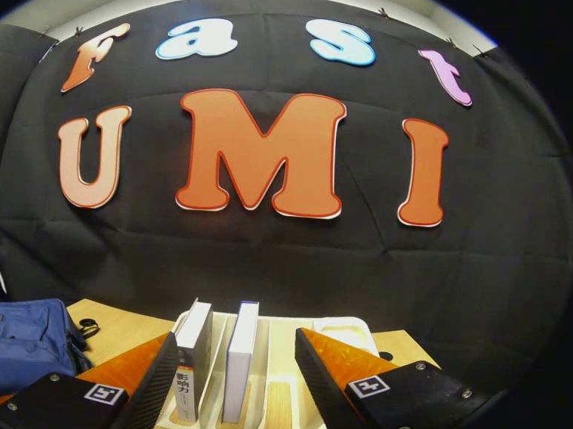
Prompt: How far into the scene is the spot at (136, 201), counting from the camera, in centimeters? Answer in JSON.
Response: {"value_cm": 48.1}

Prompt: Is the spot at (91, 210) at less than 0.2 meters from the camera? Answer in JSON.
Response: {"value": false}

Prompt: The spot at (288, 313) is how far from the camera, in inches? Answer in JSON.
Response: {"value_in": 22.3}

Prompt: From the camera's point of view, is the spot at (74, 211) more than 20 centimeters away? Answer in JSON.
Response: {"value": true}

